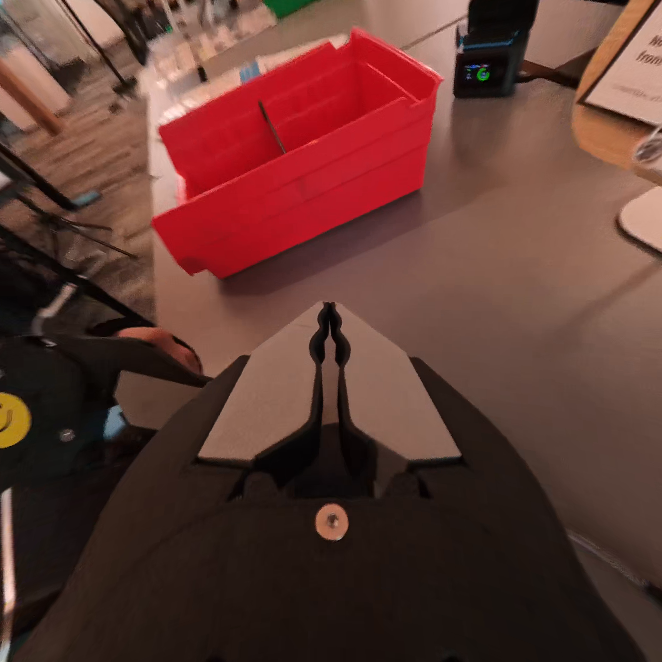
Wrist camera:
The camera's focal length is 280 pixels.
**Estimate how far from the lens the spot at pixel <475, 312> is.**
23.8 centimeters.

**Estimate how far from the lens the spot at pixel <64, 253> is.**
209.8 centimeters.

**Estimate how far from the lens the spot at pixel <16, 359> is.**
12.7 centimeters.

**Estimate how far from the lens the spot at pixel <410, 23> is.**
56.2 centimeters.

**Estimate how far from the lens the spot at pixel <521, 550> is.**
5.0 centimeters.

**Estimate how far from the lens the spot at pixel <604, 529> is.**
15.8 centimeters.

